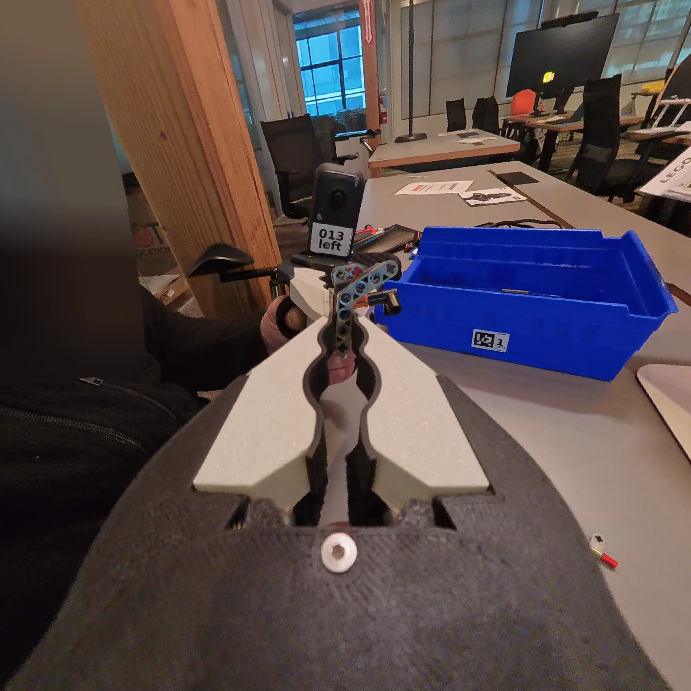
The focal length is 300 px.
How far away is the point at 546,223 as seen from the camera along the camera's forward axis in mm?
744

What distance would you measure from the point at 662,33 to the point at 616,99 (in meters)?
5.545

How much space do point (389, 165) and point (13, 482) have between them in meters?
1.830

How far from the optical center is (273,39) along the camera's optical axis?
3996 millimetres

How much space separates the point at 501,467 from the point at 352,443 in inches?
10.33

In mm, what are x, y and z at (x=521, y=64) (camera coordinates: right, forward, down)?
(2671, 4576, -4271)

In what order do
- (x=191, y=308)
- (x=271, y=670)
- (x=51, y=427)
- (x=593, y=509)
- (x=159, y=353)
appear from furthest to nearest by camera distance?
(x=191, y=308)
(x=159, y=353)
(x=593, y=509)
(x=51, y=427)
(x=271, y=670)

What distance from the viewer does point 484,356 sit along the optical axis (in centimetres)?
39.3

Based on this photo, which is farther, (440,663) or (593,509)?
(593,509)

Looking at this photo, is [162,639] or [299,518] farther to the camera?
[299,518]

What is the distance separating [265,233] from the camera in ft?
2.270

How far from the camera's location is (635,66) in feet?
16.128

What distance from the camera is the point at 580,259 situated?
44.2 centimetres

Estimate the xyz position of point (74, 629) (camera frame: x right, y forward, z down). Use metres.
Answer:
(-0.040, 0.044, 0.042)

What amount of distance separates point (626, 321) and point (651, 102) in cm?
724.4

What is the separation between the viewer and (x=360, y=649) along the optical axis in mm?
40

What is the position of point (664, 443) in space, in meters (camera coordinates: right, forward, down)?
(0.292, 0.278, 0.090)

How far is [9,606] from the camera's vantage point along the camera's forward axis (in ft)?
0.535

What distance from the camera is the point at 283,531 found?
52 millimetres

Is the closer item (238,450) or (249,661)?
(249,661)

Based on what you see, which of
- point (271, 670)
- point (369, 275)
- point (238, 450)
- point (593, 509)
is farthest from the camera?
point (593, 509)

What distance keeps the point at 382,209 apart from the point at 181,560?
46.96 inches

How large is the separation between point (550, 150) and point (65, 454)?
5366 millimetres
